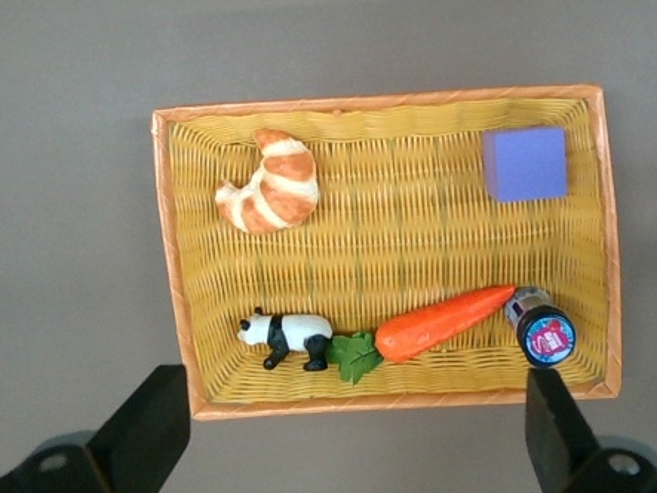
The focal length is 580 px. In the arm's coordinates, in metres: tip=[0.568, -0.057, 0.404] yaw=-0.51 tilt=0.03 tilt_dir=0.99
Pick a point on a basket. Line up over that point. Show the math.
Basket: pixel (407, 230)
Where the gripper would land: (382, 225)
Gap right in the picture ≈ 0.024 m
Gap up in the picture ≈ -0.006 m
Picture right, in the arm's axes = (cos(yaw), sin(yaw)) = (cos(-0.51), sin(-0.51)) = (0.873, -0.488)
Picture up, in the arm's axes = (-sin(yaw), cos(yaw)) = (0.488, 0.873)
Move = gap right · picture right + gap up · picture up = 0.024 · (0.873, -0.488) + (-0.006) · (0.488, 0.873) = (0.018, -0.017) m
New position = tip + move = (0.568, -0.057) + (0.018, -0.017) = (0.586, -0.074) m
Distance to move = √(0.018² + (-0.017)²) = 0.025 m
Lined up before moving (within 0.02 m)? 0.025 ≥ 0.02, so no
